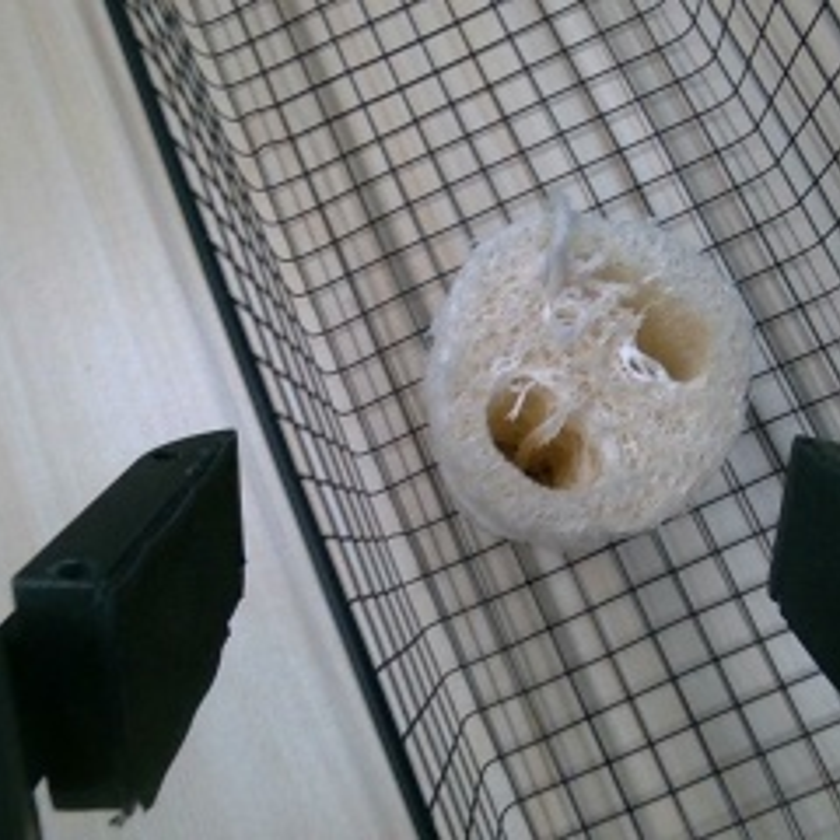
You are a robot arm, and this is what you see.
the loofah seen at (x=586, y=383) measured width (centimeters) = 5.9
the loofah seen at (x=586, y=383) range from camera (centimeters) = 14.0
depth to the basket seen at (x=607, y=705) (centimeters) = 20.6
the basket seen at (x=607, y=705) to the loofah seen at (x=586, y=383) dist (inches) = 4.3
